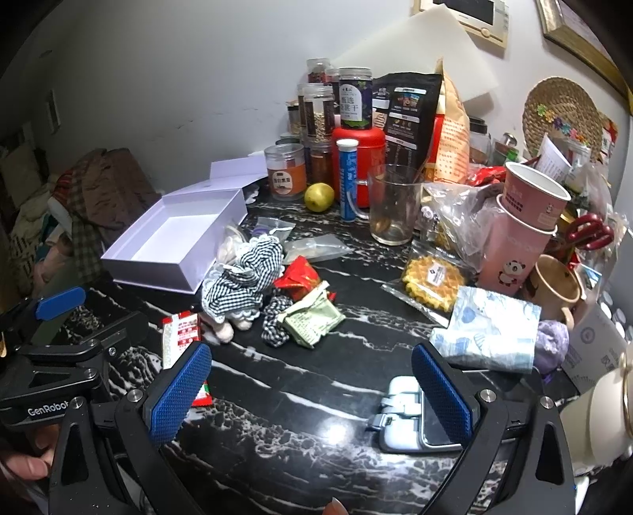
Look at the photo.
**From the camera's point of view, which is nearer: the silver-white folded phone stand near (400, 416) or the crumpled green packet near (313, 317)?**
The silver-white folded phone stand is closer.

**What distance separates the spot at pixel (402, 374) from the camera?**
Looks like 222 millimetres.

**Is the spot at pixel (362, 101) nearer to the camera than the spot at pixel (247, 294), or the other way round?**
The spot at pixel (247, 294), it seems.

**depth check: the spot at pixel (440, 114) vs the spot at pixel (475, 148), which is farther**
Looks like the spot at pixel (475, 148).

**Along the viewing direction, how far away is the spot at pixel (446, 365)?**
83 millimetres from the camera.

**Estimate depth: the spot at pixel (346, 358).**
243 millimetres, roughly.

